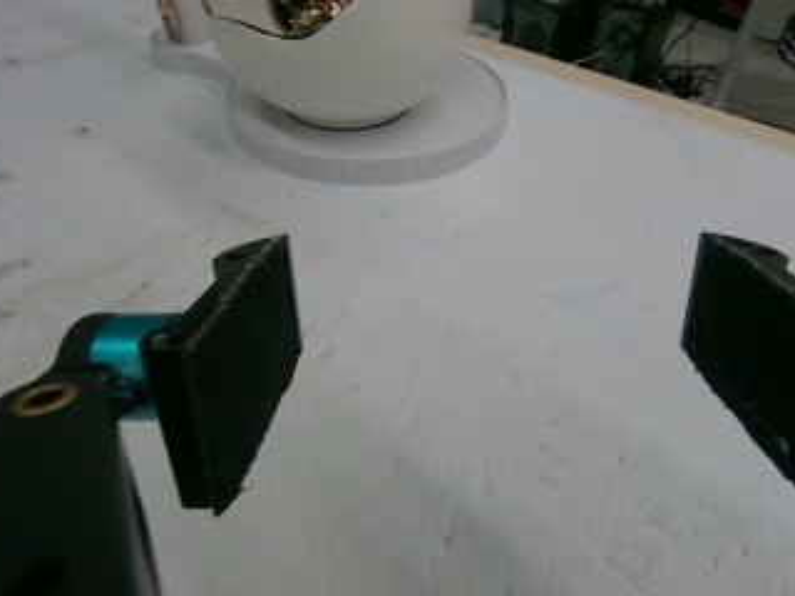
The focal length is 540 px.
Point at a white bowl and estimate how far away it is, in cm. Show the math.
Location: (346, 78)
Opposite edges: (227, 64), (453, 64)
Size in the image = 453 - 227 = 226 px
Actual size ~ 11.0 cm
Depth = focal length * actual size / size in the image = 540 * 11.0 / 226 = 26.3 cm
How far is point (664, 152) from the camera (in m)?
0.317
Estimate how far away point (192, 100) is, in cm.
32.5
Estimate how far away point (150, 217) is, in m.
0.243
